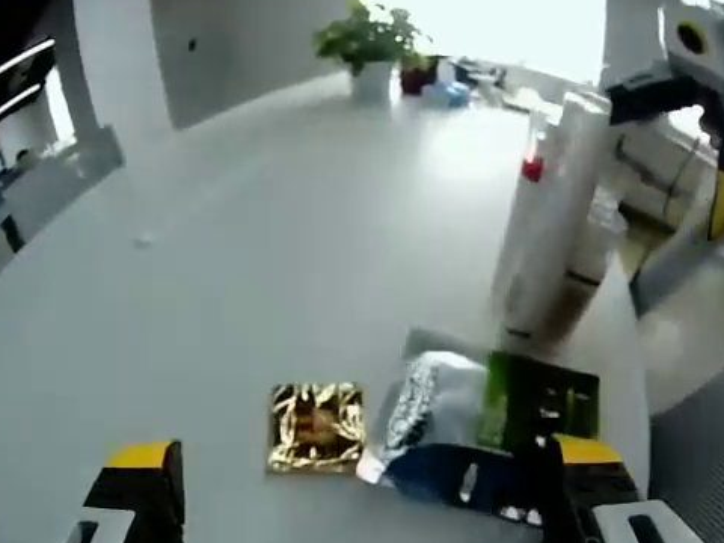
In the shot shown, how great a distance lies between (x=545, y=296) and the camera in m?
0.168

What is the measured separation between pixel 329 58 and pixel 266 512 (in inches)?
42.56

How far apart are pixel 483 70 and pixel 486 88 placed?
0.965 feet

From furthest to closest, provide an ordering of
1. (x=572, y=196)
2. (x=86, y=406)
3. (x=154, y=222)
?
(x=154, y=222), (x=86, y=406), (x=572, y=196)

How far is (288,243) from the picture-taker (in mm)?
332

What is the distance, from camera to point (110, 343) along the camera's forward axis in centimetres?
23.9

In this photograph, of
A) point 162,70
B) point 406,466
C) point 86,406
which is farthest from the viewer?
point 162,70

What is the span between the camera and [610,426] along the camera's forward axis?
0.161m

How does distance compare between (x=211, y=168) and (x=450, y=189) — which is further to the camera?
(x=211, y=168)

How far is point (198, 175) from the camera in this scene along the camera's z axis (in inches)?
20.45

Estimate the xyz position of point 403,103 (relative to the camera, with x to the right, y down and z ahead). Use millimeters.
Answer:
(124, -497, 846)

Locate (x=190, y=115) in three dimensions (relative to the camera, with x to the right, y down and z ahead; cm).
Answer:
(-156.5, -151.2, 243.1)

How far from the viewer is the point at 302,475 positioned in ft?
0.525

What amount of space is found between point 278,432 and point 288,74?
2573 mm

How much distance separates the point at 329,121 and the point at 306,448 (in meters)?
0.711

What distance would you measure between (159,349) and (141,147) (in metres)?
2.604

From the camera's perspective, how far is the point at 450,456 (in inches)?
6.42

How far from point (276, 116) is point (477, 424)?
0.878m

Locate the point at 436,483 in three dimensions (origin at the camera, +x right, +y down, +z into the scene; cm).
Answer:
(4.5, 12.0, 15.1)

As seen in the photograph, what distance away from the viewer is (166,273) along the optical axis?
0.311 m

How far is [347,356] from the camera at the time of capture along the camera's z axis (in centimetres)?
22.5

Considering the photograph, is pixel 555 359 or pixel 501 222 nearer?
pixel 555 359
